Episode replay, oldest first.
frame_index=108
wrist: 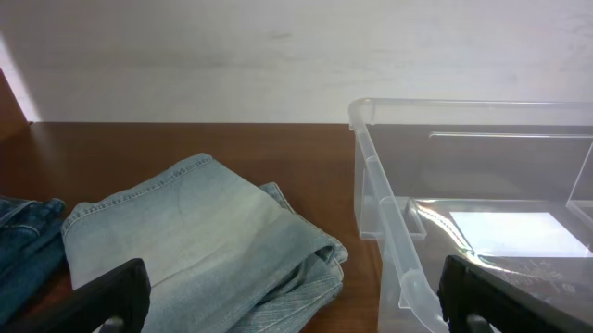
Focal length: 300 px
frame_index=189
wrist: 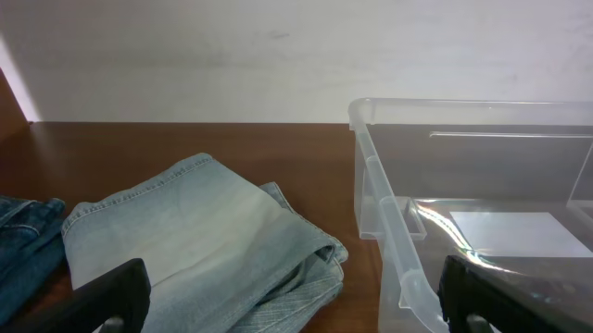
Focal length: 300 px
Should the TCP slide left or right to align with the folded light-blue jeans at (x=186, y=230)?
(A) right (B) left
B
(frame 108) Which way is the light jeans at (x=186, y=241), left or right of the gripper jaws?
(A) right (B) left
B
